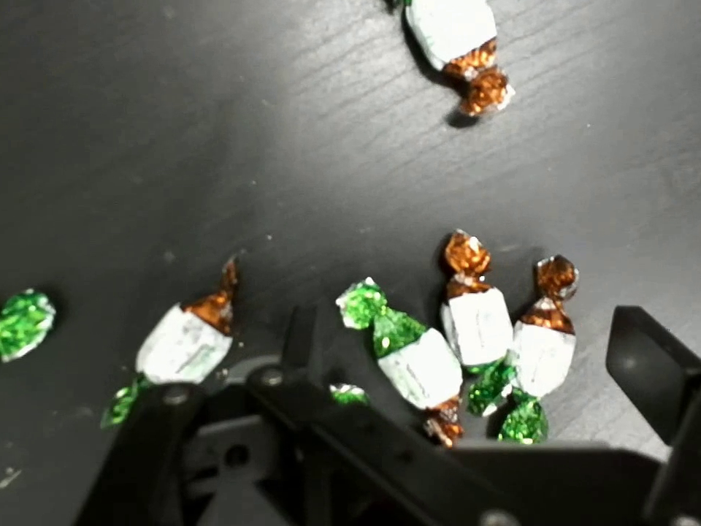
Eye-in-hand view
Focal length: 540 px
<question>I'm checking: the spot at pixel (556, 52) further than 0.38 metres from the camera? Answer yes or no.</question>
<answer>no</answer>
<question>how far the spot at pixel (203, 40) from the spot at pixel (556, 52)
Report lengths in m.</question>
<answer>0.110 metres</answer>
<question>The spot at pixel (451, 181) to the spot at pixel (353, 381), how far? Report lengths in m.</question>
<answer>0.072 metres</answer>
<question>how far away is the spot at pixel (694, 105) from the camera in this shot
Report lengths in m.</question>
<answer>0.176 metres</answer>
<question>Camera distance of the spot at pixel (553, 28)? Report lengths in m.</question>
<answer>0.169 metres</answer>
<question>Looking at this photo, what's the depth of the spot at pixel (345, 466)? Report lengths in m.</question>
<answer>0.086 metres</answer>
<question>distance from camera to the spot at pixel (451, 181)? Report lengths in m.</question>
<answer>0.171 metres</answer>
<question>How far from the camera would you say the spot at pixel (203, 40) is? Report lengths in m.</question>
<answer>0.160 metres</answer>
